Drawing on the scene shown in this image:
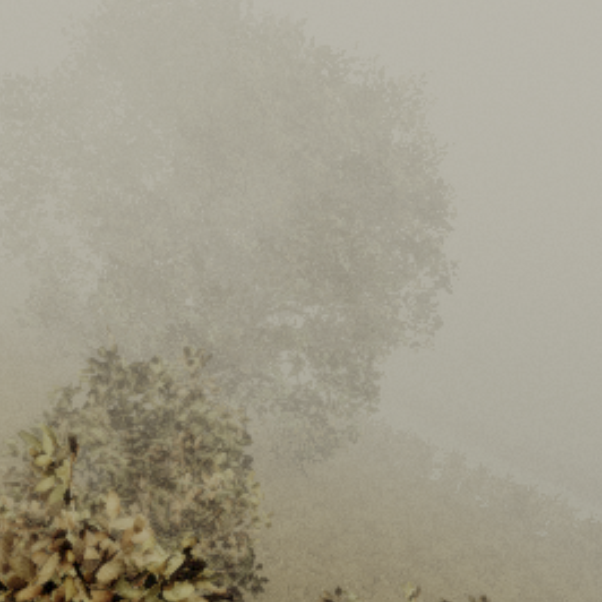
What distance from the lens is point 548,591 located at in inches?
714

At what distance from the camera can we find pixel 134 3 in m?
26.5

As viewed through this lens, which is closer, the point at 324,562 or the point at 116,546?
the point at 116,546

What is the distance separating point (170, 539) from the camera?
29.4 feet

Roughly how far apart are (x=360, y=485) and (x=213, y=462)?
16968mm

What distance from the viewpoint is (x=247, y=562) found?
8.40m

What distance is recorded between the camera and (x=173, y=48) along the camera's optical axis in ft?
88.6

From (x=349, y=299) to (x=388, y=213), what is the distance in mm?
3575

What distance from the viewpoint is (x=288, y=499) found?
17732 mm

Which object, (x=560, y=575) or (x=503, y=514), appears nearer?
(x=560, y=575)

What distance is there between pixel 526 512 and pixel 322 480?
39.4 ft

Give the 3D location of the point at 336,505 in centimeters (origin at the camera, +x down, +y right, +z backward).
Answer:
(587, 107, -2005)

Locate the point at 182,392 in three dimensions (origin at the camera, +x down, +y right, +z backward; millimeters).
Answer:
(1311, -1551, -10142)

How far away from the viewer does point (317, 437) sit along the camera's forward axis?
20.7 m

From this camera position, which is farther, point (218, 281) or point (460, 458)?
point (460, 458)

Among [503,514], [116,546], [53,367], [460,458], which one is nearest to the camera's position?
[116,546]

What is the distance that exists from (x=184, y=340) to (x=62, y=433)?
9993 millimetres

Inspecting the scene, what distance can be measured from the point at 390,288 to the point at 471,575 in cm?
783

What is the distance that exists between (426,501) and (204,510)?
17726mm

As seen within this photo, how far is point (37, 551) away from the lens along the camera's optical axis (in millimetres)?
4702

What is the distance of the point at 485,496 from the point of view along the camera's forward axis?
31.9 metres

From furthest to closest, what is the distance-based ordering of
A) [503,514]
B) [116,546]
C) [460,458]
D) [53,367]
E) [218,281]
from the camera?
[460,458], [503,514], [53,367], [218,281], [116,546]
